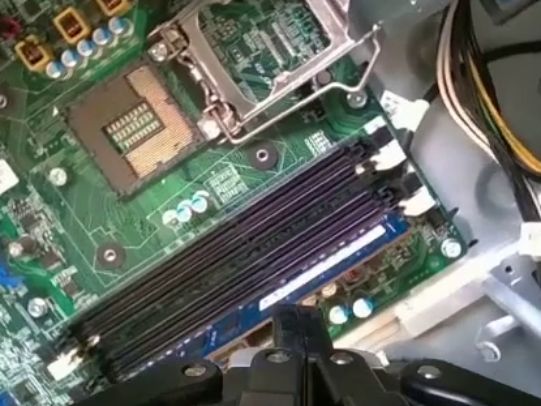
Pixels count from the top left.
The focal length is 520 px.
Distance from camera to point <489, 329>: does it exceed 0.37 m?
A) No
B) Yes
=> A
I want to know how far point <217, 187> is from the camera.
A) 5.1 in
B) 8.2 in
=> B
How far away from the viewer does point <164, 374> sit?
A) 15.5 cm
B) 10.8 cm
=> B
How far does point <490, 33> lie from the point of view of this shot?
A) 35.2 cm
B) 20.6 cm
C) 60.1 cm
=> B
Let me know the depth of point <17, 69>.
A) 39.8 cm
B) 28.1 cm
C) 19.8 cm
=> C
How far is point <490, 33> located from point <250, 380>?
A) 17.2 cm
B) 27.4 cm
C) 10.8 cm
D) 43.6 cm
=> A
